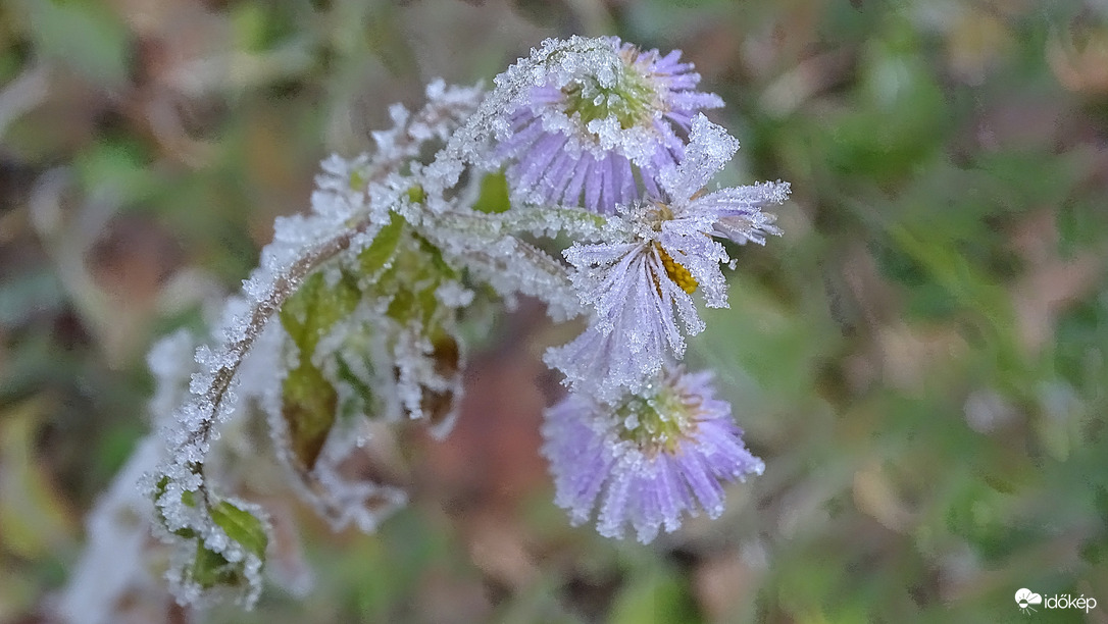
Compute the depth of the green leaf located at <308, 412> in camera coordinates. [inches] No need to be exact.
6 in

